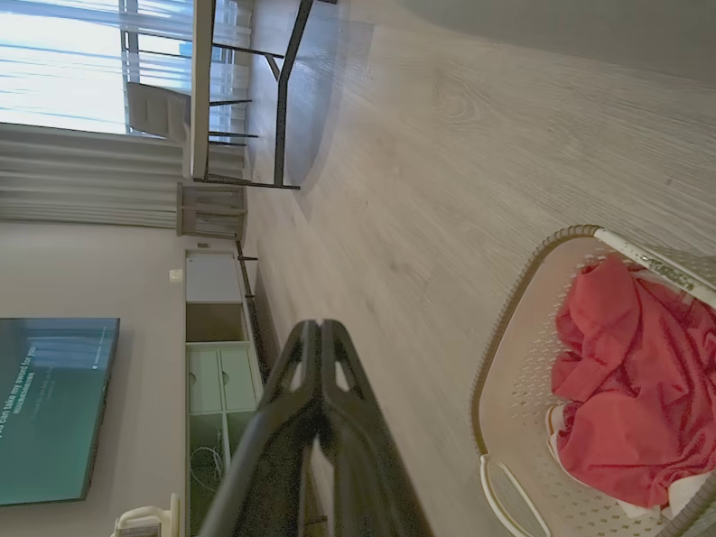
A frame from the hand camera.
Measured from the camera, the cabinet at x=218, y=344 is 216 cm away.
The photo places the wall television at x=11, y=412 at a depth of 214 cm.
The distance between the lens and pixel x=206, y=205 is 370 cm.
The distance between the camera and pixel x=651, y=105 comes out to 50 cm.
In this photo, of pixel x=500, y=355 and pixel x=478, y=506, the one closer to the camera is pixel x=500, y=355.
